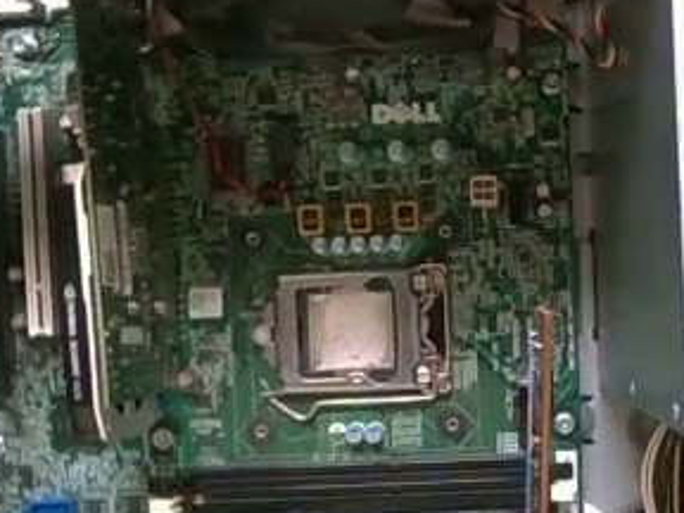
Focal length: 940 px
the spot at (115, 352) distance from lens (inches): 12
the spot at (630, 10) distance from lens (inches): 11
the spot at (680, 290) distance from lens (inches): 9
the spot at (352, 511) distance from lens (inches): 14
the spot at (345, 338) distance from lens (inches): 14
the spot at (611, 205) distance from lens (inches): 13
depth of the spot at (623, 457) (inches): 14
